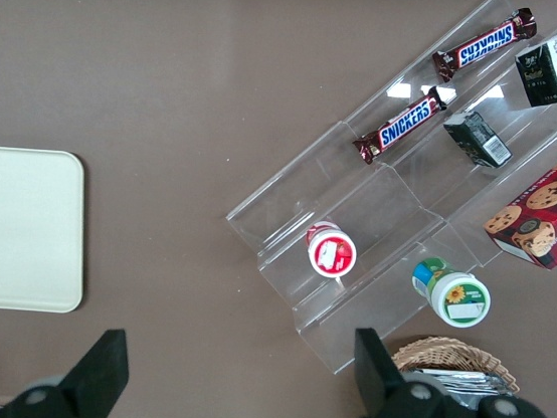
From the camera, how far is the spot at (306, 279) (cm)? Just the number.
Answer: 60.1
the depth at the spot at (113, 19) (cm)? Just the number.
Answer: 57.3
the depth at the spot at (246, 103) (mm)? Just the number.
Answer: 588
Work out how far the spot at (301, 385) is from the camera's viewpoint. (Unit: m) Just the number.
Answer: 0.657
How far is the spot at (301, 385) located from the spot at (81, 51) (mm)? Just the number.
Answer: 618
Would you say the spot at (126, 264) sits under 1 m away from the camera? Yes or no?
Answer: yes
